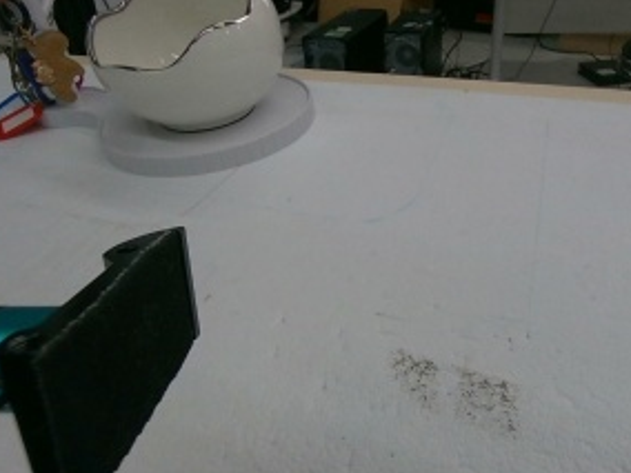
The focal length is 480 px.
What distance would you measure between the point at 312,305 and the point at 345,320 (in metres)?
0.02

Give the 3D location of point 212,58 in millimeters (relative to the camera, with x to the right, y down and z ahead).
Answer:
(-64, -113, 312)

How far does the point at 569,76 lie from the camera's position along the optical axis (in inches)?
77.50

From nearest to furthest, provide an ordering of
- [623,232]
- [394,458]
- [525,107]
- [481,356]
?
[394,458]
[481,356]
[623,232]
[525,107]

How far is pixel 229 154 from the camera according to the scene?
0.34 m

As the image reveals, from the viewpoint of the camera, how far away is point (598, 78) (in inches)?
74.54

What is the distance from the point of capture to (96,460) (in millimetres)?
66

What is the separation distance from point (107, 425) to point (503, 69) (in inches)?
89.84

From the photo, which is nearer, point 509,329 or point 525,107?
point 509,329

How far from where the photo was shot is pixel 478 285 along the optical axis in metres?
0.22

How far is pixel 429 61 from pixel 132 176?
5.332 feet

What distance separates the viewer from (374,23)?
5.652ft

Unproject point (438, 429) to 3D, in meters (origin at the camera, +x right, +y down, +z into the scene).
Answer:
(0.045, 0.070, 0.172)

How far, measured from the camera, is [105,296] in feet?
0.23

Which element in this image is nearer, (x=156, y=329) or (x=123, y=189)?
(x=156, y=329)

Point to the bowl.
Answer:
(183, 49)

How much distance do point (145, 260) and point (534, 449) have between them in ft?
0.48

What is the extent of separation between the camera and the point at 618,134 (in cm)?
31.7
